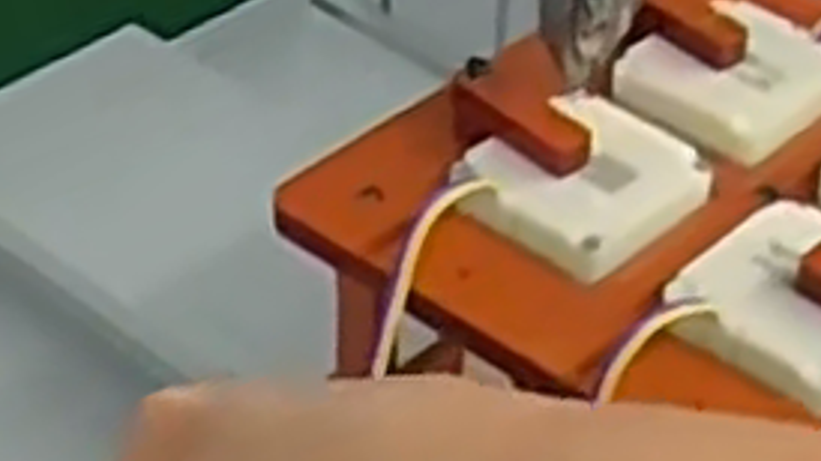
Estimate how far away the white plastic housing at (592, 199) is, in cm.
48.1
